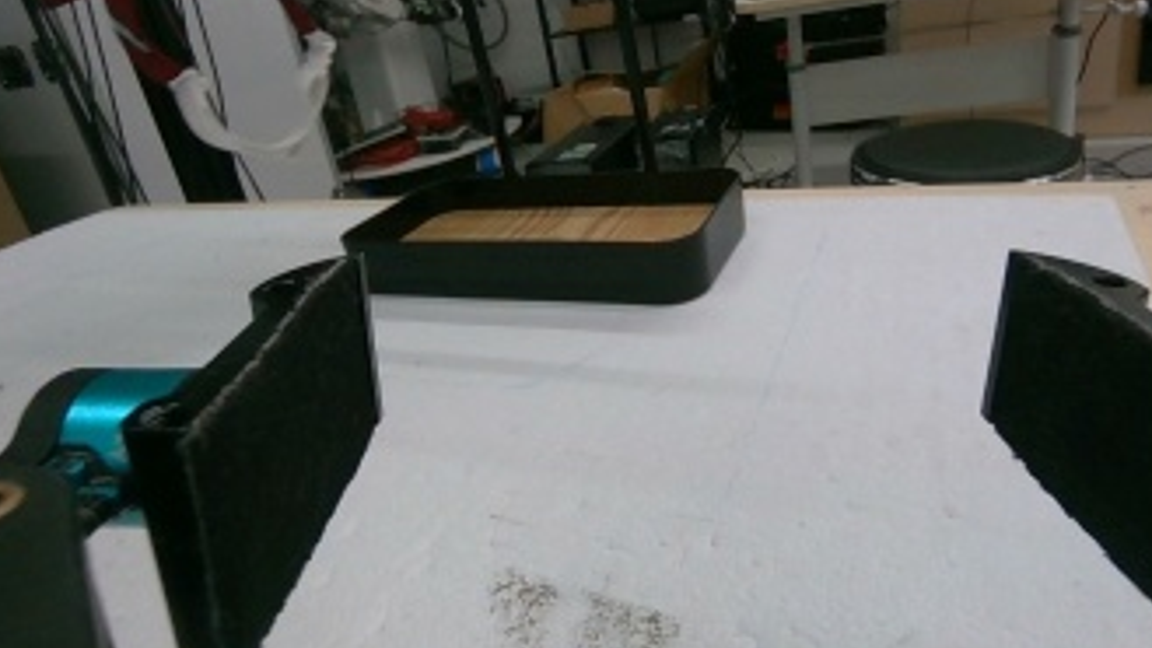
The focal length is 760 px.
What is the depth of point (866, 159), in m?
1.147
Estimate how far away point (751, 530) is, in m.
0.203
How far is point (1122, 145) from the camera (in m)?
2.232
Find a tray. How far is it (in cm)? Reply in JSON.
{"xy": [621, 257], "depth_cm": 33.0}
